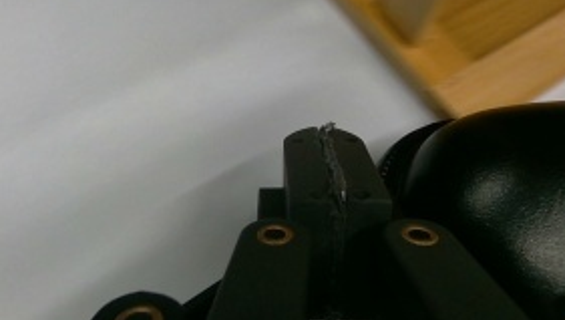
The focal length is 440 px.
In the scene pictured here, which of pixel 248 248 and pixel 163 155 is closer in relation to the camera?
pixel 248 248

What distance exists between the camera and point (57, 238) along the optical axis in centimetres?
13.4

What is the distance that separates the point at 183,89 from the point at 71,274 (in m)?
0.068

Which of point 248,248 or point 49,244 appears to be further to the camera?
point 49,244

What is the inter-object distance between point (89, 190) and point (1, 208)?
2.8cm

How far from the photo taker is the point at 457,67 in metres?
0.145

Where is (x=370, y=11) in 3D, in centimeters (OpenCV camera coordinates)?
(3.2, -5.3, 15.4)

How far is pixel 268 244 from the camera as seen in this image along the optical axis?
0.072 meters

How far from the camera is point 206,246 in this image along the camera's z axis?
13.4 cm

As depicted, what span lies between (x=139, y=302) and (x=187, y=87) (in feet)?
0.336

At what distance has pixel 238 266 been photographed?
0.067m

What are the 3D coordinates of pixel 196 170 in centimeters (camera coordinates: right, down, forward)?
(-2.8, 0.3, 14.2)

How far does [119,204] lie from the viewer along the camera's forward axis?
0.453 ft

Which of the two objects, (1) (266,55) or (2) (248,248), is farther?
(1) (266,55)

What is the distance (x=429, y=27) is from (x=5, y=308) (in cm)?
15.5

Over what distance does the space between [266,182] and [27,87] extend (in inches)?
3.62

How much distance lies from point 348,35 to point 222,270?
0.308ft

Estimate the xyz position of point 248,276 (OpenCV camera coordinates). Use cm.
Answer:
(-0.5, 1.7, 6.4)

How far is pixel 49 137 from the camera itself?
145mm

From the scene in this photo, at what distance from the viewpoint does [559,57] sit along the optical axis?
146 millimetres

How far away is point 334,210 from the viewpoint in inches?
3.14
